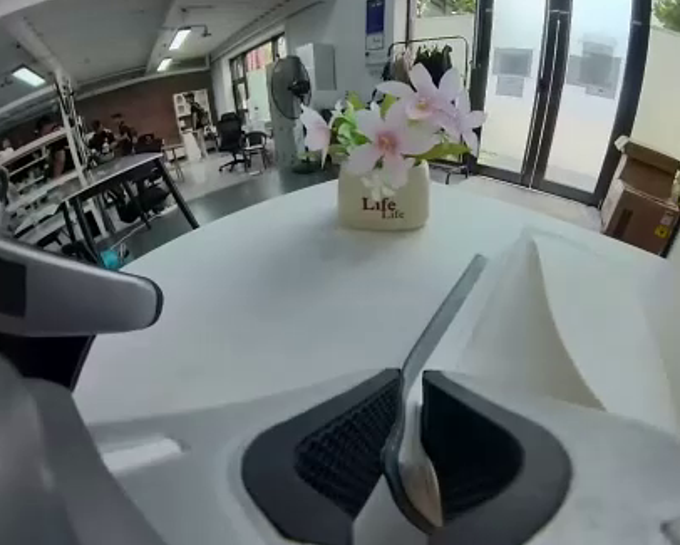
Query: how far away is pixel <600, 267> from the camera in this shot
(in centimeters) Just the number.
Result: 19.2
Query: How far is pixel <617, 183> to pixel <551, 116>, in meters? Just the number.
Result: 0.987
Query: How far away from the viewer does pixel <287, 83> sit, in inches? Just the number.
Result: 127.8
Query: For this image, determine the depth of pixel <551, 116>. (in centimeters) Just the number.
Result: 162.4
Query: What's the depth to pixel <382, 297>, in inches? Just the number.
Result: 8.8
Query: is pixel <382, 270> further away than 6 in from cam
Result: yes
